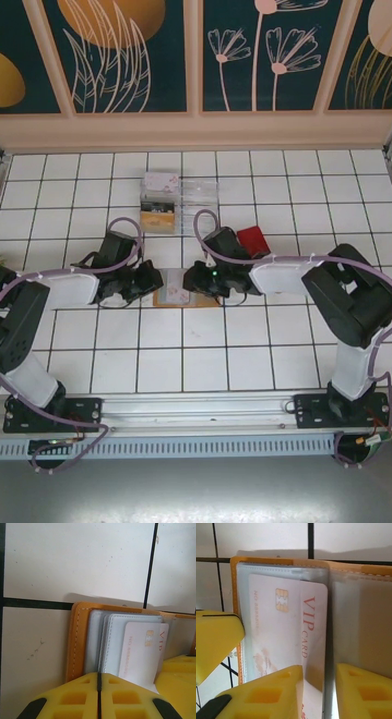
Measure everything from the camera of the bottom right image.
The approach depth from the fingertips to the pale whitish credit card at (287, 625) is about 1.7 centimeters.
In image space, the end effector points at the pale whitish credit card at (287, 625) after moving up.
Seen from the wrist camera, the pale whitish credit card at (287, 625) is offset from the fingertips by 1.7 centimeters to the left.
